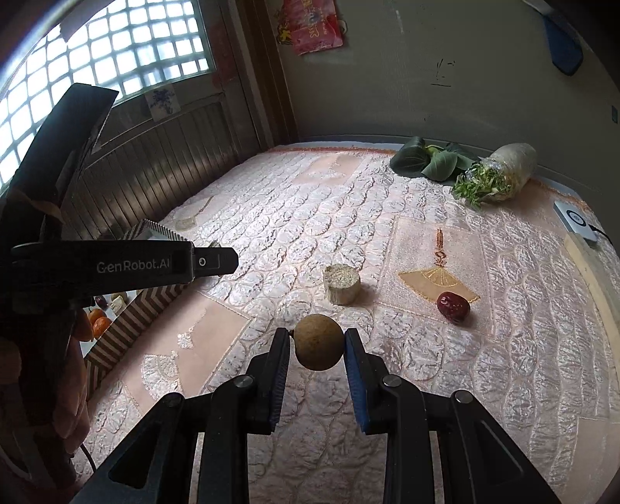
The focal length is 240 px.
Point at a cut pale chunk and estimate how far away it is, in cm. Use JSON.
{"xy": [341, 289], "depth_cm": 18.4}
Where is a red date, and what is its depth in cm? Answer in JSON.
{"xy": [452, 306], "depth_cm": 15.3}
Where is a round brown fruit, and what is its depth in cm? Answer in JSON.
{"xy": [319, 347], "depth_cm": 10.7}
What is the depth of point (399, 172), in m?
0.35
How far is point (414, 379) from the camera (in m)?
0.14
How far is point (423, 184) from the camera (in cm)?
31.0
